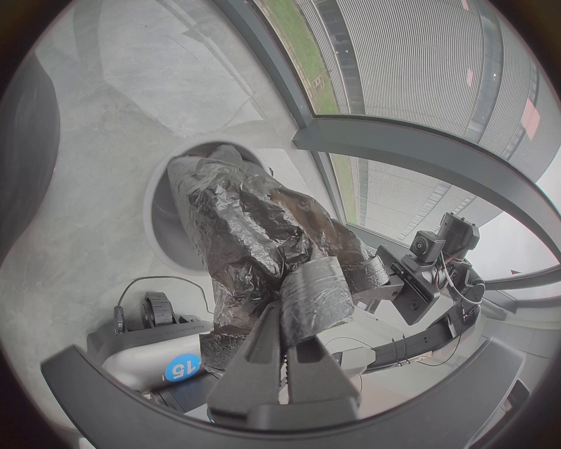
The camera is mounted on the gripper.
camera range to the spot at pixel (304,131) (cm) = 59.5
camera depth of the spot at pixel (370,243) (cm) = 172.0
the spot at pixel (167,152) depth estimate (cm) = 29.6
